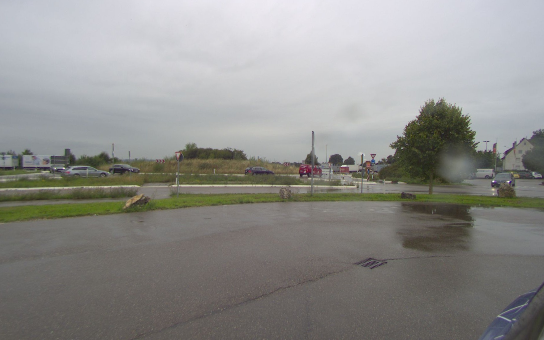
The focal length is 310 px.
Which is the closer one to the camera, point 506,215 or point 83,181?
point 506,215

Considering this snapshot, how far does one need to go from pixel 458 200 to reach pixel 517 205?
215 centimetres

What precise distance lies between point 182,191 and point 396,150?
15228mm

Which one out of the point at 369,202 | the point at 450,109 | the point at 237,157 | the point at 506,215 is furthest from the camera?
the point at 237,157

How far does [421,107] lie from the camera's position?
1928 cm

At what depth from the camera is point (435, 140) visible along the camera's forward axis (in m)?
17.5

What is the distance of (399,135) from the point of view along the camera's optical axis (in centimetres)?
1864

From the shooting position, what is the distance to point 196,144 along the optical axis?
72.5 m

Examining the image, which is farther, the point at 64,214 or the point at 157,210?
the point at 157,210

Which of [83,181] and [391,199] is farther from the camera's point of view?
[83,181]

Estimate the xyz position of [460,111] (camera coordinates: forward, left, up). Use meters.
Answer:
(16.78, -10.09, 3.03)

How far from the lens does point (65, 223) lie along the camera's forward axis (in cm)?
690

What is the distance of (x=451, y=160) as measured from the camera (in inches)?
725

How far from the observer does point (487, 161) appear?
65.7 metres

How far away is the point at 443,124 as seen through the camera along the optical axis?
17.6 meters

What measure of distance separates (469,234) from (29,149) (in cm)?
9337

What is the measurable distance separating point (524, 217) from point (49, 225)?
1257 cm

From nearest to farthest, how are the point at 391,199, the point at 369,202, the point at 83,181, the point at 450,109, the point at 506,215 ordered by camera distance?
1. the point at 506,215
2. the point at 369,202
3. the point at 391,199
4. the point at 450,109
5. the point at 83,181

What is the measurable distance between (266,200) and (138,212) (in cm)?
460

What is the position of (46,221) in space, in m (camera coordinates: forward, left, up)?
(7.06, 5.32, -1.17)

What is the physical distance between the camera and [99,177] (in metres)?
32.4

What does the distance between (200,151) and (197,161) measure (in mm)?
12691

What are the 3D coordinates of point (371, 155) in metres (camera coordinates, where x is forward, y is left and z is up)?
(47.57, -15.24, 2.21)
